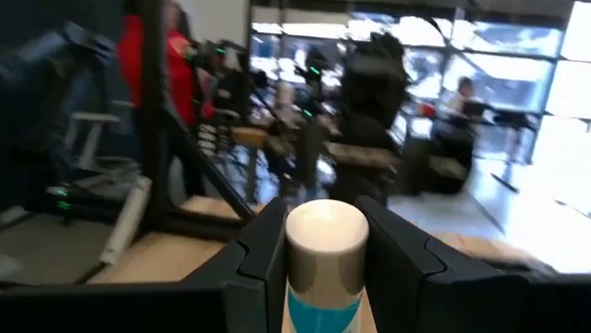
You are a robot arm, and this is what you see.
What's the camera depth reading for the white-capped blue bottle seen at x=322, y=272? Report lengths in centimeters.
Roughly 8 cm from the viewpoint.
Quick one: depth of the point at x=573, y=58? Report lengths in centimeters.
Roughly 373 cm.
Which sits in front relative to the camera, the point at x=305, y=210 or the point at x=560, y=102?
The point at x=305, y=210, it seems.
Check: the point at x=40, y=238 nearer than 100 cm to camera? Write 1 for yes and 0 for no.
1
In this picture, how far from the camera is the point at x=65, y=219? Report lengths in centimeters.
The camera is 63 cm from the point at x=65, y=219.
